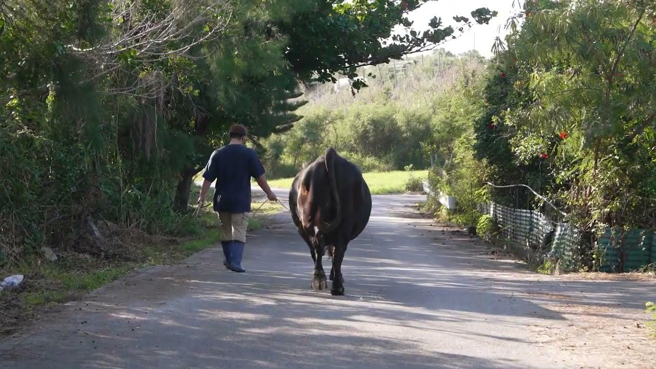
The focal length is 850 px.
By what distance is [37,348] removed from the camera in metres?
6.95

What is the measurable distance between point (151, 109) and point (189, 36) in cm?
424

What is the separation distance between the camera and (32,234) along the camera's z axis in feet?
38.7

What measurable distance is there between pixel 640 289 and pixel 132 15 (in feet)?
26.7

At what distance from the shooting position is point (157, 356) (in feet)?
22.4

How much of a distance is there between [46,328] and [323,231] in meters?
3.74

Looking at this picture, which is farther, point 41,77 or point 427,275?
point 427,275

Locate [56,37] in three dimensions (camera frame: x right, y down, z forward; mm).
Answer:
(-2565, -1388, 8016)

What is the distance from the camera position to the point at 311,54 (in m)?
21.0

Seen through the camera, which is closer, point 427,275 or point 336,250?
point 336,250

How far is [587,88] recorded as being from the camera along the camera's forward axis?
44.6 ft

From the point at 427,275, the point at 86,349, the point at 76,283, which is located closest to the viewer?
the point at 86,349

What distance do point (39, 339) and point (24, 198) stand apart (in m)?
4.53

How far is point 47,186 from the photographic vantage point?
12.5m

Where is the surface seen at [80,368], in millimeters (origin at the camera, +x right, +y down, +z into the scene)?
(-1875, 1390, 6418)

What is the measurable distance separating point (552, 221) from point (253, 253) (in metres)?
5.56

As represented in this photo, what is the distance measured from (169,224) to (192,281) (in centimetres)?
709

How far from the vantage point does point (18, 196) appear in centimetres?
1123

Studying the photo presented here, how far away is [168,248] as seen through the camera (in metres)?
16.0

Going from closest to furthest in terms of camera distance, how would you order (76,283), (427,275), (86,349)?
1. (86,349)
2. (76,283)
3. (427,275)

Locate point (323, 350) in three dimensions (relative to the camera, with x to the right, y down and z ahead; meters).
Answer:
(-0.04, 1.39, 7.13)

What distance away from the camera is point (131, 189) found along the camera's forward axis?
16797 mm
